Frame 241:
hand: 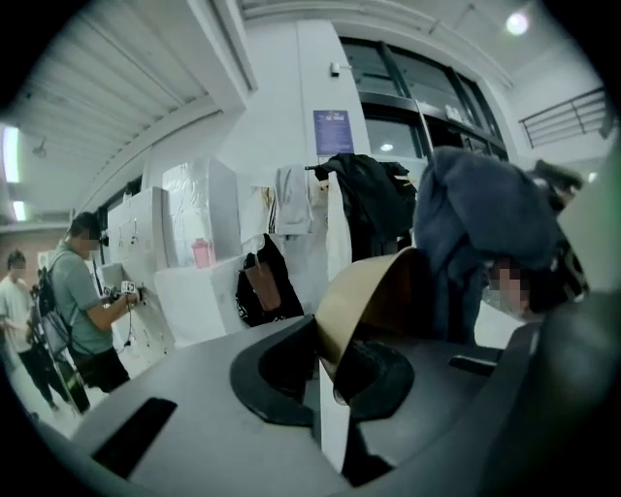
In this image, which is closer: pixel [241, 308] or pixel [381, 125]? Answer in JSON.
{"answer": "pixel [241, 308]"}
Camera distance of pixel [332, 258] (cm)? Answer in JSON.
{"answer_cm": 69.1}
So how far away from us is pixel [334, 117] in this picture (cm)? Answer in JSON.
{"answer_cm": 97.9}
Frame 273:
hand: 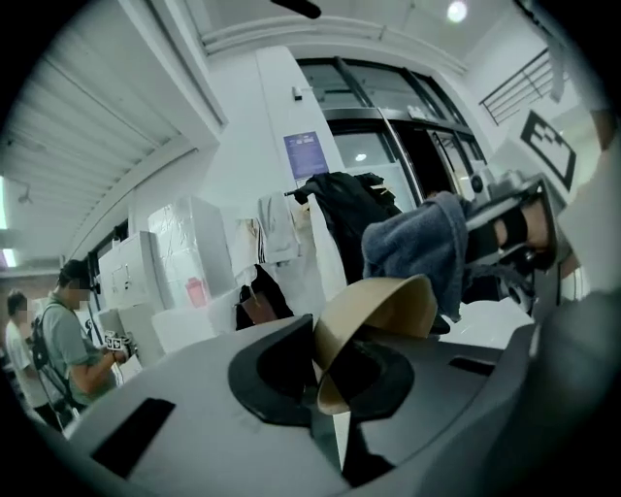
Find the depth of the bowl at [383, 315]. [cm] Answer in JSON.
{"answer_cm": 12.4}
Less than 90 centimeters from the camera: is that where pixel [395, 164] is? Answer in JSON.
{"answer": false}
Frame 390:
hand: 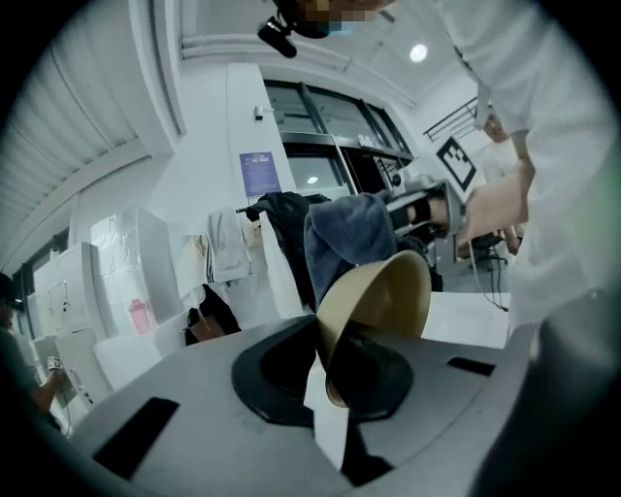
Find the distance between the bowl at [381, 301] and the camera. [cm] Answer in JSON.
{"answer_cm": 12.5}
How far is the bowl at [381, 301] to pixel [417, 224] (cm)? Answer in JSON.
{"answer_cm": 9.1}
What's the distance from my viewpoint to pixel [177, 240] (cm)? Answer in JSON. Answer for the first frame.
{"answer_cm": 73.6}
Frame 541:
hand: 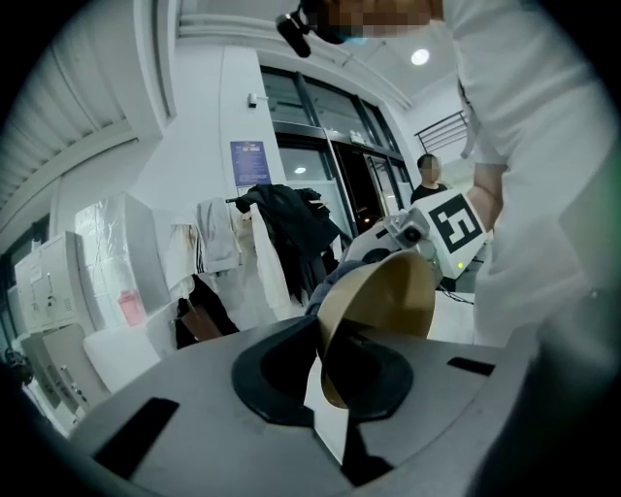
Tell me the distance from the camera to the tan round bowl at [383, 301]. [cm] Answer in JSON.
{"answer_cm": 12.5}
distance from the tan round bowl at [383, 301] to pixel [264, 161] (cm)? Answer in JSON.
{"answer_cm": 137.5}
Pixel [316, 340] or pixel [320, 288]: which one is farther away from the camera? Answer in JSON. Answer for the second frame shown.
{"answer": "pixel [320, 288]"}
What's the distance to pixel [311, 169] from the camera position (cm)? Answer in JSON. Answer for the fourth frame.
{"answer_cm": 193.1}
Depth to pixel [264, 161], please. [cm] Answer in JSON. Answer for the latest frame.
{"answer_cm": 113.8}
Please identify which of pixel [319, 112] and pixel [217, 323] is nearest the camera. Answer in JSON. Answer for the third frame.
{"answer": "pixel [217, 323]"}
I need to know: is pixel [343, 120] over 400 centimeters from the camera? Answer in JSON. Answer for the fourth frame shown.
{"answer": false}
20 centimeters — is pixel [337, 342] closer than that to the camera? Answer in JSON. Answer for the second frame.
{"answer": true}
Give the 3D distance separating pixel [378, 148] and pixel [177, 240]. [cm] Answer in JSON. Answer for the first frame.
{"answer_cm": 208.5}
